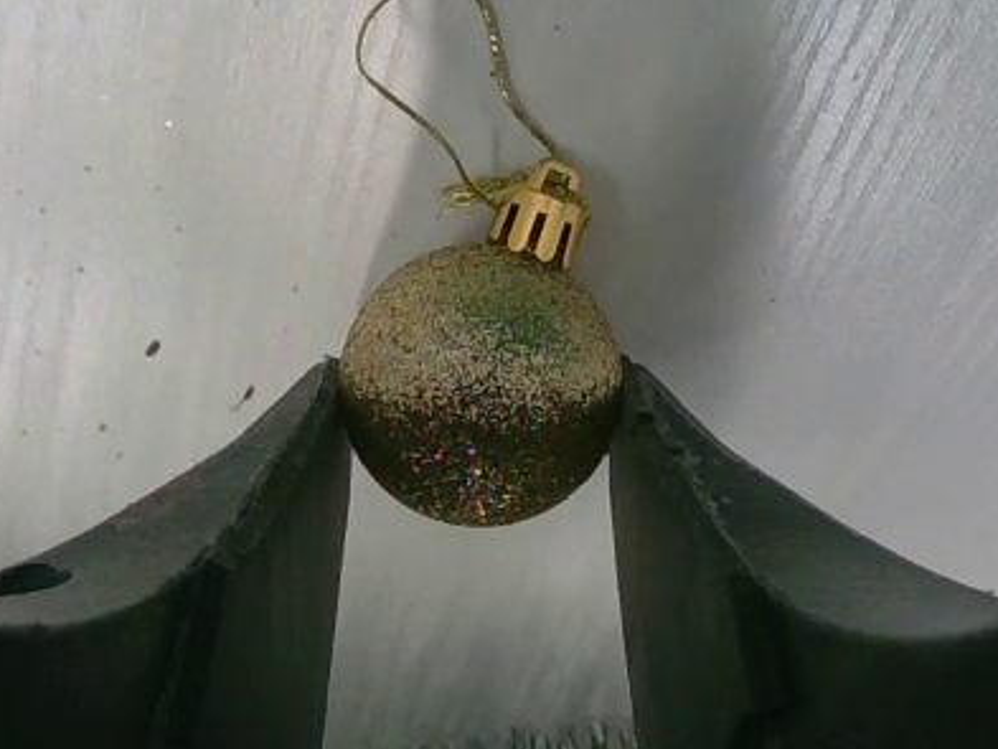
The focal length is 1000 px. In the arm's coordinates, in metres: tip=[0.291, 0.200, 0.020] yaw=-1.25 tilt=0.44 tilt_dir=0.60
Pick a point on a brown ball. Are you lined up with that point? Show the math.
Brown ball: at (478, 361)
Spot straight below the gripper: (485, 384)
Gap right in the picture ≈ 0.001 m
Gap up in the picture ≈ 0.016 m
Picture right, in the arm's axes = (cos(yaw), sin(yaw)) = (cos(-1.25), sin(-1.25)) = (0.315, -0.949)
Picture up, in the arm's axes = (-sin(yaw), cos(yaw)) = (0.949, 0.315)
Move = gap right · picture right + gap up · picture up = 0.001 · (0.315, -0.949) + 0.016 · (0.949, 0.315) = (0.015, 0.004) m
New position = tip + move = (0.291, 0.200) + (0.015, 0.004) = (0.306, 0.204) m
Distance to move = √(0.015² + 0.004²) = 0.016 m
Lined up (within 0.02 m)? 0.016 < 0.02, so yes
